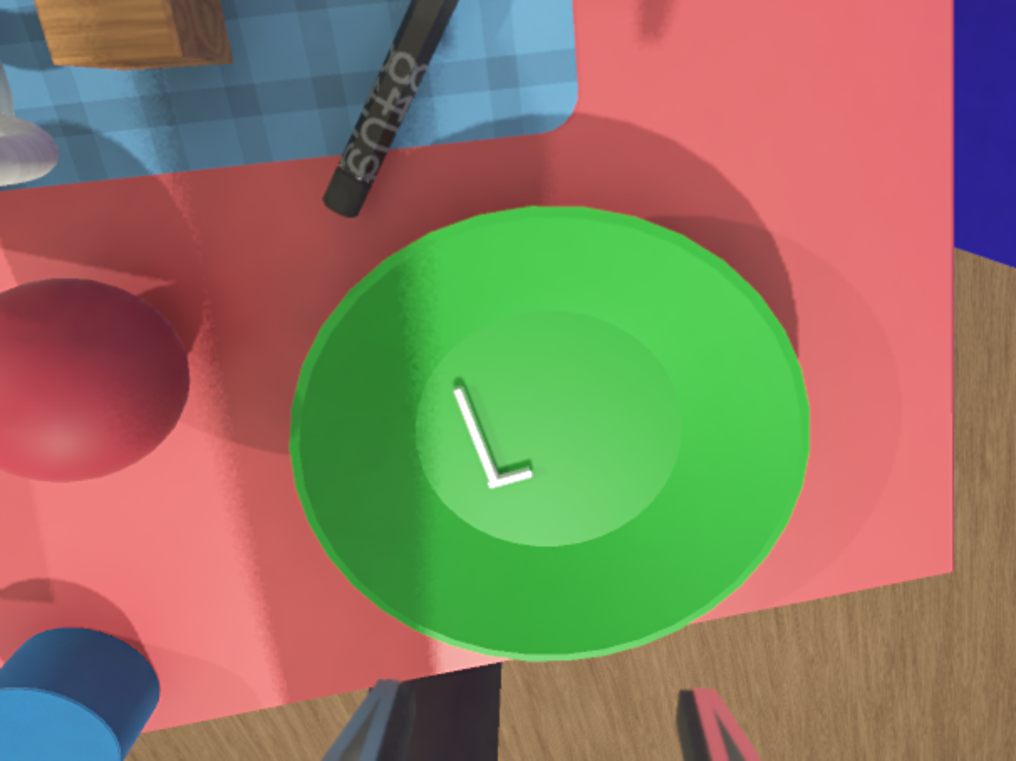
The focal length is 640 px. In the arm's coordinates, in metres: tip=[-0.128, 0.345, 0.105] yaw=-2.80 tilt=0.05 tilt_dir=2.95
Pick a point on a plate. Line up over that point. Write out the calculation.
Plate: pixel (569, 393)
Going straight down, the gripper lands at: (536, 412)
Error right in the image: about 0.010 m
Error up in the image: about 0.008 m
Image right, in the arm's axes = (cos(yaw), sin(yaw)) = (cos(-2.80), sin(-2.80)) = (-0.942, -0.335)
Image up, in the arm's axes = (-sin(yaw), cos(yaw)) = (0.335, -0.942)
Move = error right * image right + error up * image up = 0.010 * (-0.942, -0.335) + 0.008 * (0.335, -0.942) = (-0.007, -0.011) m
New position = tip + move = (-0.128, 0.345) + (-0.007, -0.011) = (-0.135, 0.334) m
Length of the move = sqrt((-0.007)^2 + (-0.011)^2) = 0.013 m
Lined up before moving (within 0.02 m)? 0.013 < 0.02, so yes
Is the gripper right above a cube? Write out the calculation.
Cube: pixel (129, 10)
Going straight down, the gripper lands at: (536, 412)
Error right in the image: about -0.093 m
Error up in the image: about 0.115 m
Image right, in the arm's axes = (cos(yaw), sin(yaw)) = (cos(-2.80), sin(-2.80)) = (-0.942, -0.335)
Image up, in the arm's axes = (-sin(yaw), cos(yaw)) = (0.335, -0.942)
Move = error right * image right + error up * image up = -0.093 * (-0.942, -0.335) + 0.115 * (0.335, -0.942) = (0.126, -0.077) m
New position = tip + move = (-0.128, 0.345) + (0.126, -0.077) = (-0.002, 0.268) m
Length of the move = sqrt(0.126^2 + (-0.077)^2) = 0.148 m
Lined up (within 0.02 m)? 0.148 >= 0.02, so no
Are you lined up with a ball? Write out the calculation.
Ball: pixel (84, 379)
Going straight down, the gripper lands at: (536, 412)
Error right in the image: about -0.113 m
Error up in the image: about 0.032 m
Image right, in the arm's axes = (cos(yaw), sin(yaw)) = (cos(-2.80), sin(-2.80)) = (-0.942, -0.335)
Image up, in the arm's axes = (-sin(yaw), cos(yaw)) = (0.335, -0.942)
Move = error right * image right + error up * image up = -0.113 * (-0.942, -0.335) + 0.032 * (0.335, -0.942) = (0.117, 0.008) m
New position = tip + move = (-0.128, 0.345) + (0.117, 0.008) = (-0.011, 0.353) m
Length of the move = sqrt(0.117^2 + 0.008^2) = 0.117 m
Lined up (within 0.02 m)? 0.117 >= 0.02, so no
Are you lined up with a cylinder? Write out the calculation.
Cylinder: pixel (74, 698)
Going straight down, the gripper lands at: (536, 412)
Error right in the image: about -0.163 m
Error up in the image: about -0.101 m
Image right, in the arm's axes = (cos(yaw), sin(yaw)) = (cos(-2.80), sin(-2.80)) = (-0.942, -0.335)
Image up, in the arm's axes = (-sin(yaw), cos(yaw)) = (0.335, -0.942)
Move = error right * image right + error up * image up = -0.163 * (-0.942, -0.335) + (-0.101) * (0.335, -0.942) = (0.120, 0.150) m
New position = tip + move = (-0.128, 0.345) + (0.120, 0.150) = (-0.008, 0.495) m
Length of the move = sqrt(0.120^2 + 0.150^2) = 0.192 m
Lined up (within 0.02 m)? 0.192 >= 0.02, so no
